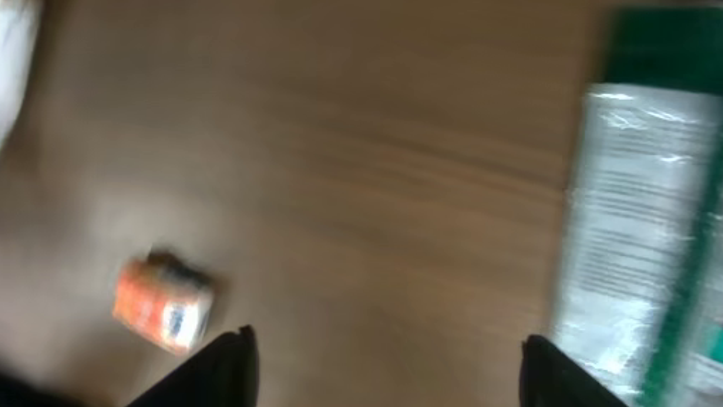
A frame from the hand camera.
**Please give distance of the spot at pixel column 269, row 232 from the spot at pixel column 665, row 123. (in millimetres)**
264 millimetres.

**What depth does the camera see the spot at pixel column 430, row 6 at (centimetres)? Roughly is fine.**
27 centimetres.

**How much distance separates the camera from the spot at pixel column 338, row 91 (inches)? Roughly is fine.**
12 inches.

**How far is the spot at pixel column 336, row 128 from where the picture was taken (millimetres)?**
311 millimetres.

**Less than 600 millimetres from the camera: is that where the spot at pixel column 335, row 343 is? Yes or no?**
Yes.

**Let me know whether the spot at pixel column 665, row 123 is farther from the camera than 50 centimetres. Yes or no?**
No.

